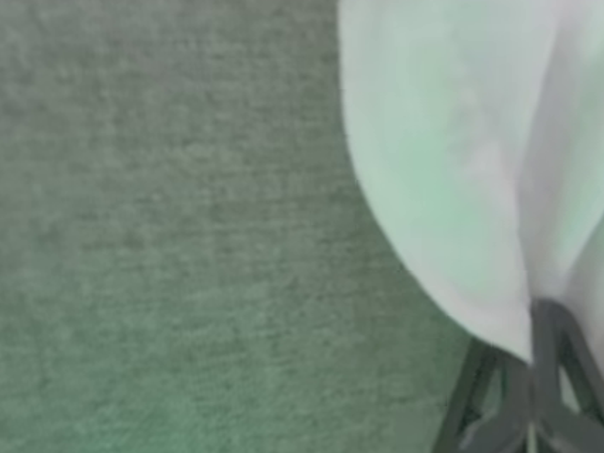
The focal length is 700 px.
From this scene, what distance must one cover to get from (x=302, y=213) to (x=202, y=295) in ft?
0.056

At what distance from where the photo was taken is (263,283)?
104mm

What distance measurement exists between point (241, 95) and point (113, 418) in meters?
0.047

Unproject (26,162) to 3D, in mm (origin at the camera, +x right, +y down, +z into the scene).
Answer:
(-34, -8, 104)

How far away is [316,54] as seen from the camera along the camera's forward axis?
9.9 cm

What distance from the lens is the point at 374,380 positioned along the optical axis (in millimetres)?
105

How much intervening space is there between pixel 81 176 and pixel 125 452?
0.038 meters

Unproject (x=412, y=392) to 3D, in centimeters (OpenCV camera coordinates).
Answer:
(1.6, 2.5, 10.5)

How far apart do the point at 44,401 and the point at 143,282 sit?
0.066 feet

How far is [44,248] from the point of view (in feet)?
0.345

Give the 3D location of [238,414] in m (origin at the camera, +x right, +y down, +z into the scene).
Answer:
(-0.008, 0.026, 0.107)

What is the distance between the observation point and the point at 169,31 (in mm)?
100

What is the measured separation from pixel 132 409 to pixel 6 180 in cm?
3.4

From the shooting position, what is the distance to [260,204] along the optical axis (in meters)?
0.103

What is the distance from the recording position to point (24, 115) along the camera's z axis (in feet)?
0.338

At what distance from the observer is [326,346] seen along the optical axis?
105 millimetres

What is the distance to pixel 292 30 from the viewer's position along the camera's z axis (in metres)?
0.098
